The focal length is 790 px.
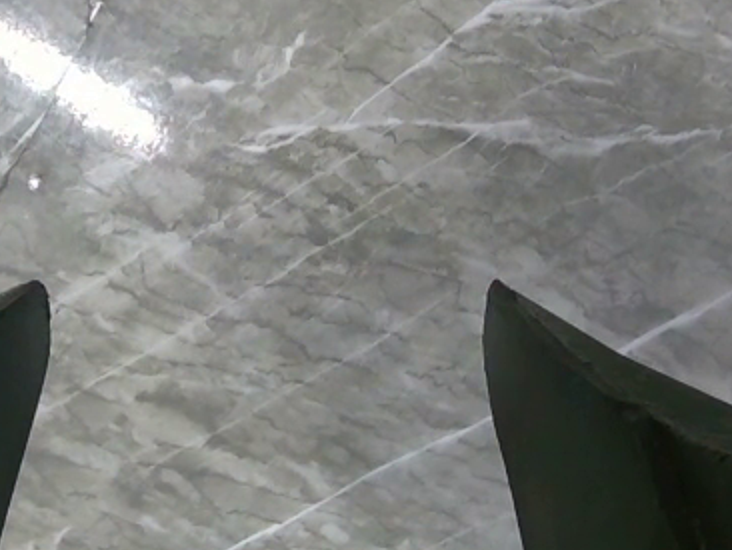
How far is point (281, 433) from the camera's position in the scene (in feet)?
0.850

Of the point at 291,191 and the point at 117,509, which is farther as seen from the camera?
the point at 117,509

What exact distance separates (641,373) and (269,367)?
6.29 inches

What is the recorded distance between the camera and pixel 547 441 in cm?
11.7

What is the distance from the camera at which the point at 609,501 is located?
96 millimetres

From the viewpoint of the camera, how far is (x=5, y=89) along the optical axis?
0.220 m

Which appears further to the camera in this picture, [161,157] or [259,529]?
[259,529]

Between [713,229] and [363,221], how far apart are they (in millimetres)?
99

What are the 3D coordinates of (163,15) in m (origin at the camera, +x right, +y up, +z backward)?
(-0.057, 0.073, -0.211)

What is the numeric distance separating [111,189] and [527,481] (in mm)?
155

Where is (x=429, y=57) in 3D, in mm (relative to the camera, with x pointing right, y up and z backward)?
(17, 60, -215)

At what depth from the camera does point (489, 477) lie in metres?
0.263

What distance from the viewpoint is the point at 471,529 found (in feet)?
0.887

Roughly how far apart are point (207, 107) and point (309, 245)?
5.1cm

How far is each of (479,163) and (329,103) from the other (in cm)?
4.6

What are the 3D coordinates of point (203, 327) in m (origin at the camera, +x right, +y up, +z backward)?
(-0.052, -0.016, -0.246)

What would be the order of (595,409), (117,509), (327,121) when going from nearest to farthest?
(595,409) → (327,121) → (117,509)

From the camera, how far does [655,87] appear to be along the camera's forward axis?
21.7 cm

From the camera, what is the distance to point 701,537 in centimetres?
7.6

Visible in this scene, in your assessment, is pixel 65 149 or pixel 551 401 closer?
pixel 551 401

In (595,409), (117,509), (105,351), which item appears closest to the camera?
(595,409)

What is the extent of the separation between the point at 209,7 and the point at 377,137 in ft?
0.196

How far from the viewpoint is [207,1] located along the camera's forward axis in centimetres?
21.0
